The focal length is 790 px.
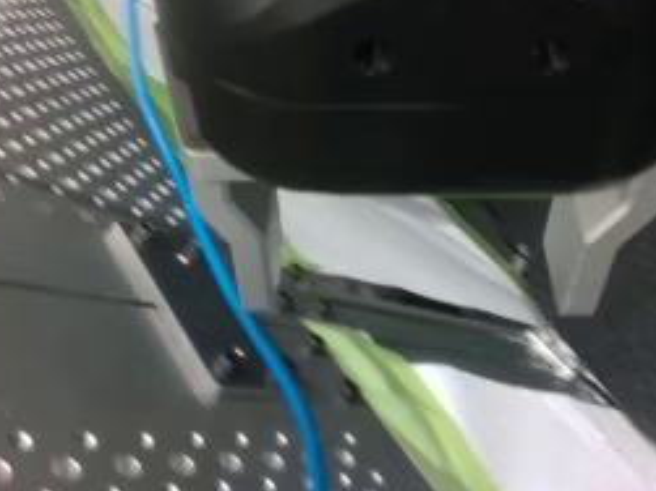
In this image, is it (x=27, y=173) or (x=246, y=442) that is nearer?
(x=246, y=442)

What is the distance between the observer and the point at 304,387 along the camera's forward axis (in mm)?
333

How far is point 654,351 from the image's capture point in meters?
0.571

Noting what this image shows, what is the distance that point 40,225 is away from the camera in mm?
316

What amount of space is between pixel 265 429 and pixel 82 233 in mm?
113

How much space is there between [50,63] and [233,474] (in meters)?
0.304

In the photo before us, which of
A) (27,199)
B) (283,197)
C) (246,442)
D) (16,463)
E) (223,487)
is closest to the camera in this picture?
(16,463)

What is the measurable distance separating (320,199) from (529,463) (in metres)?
0.256

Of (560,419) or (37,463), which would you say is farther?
(560,419)

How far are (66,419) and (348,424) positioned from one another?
0.426ft

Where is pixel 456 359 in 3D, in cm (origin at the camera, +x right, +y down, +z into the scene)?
(7.9, 7.0, 48.8)

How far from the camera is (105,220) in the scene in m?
0.351

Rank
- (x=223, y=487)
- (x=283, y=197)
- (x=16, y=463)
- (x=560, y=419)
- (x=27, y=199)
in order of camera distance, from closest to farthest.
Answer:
1. (x=16, y=463)
2. (x=223, y=487)
3. (x=27, y=199)
4. (x=560, y=419)
5. (x=283, y=197)

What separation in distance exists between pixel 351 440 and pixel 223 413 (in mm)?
64

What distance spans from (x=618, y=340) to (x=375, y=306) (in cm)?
22.2

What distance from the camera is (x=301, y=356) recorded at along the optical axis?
14.03 inches

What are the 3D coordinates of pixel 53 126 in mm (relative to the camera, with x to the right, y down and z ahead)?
(-135, -59, 399)

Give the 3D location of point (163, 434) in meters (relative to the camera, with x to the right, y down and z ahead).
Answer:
(-0.052, 0.060, 0.256)

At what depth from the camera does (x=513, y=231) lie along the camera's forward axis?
919 millimetres

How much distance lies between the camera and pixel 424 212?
79.2 cm

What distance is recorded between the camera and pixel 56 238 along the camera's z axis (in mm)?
315

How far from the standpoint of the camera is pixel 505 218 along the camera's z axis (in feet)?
3.042
